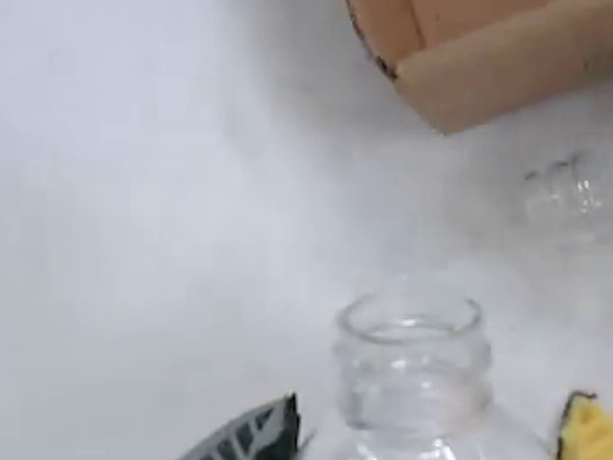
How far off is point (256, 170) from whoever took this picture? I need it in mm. About 202 mm
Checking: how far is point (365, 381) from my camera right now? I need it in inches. About 4.3 in
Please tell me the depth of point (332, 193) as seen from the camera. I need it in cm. About 19.4 cm
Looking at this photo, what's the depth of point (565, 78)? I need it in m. About 0.164 m
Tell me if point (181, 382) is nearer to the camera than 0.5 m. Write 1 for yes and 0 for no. 1
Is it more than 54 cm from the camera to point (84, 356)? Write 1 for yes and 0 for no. 0
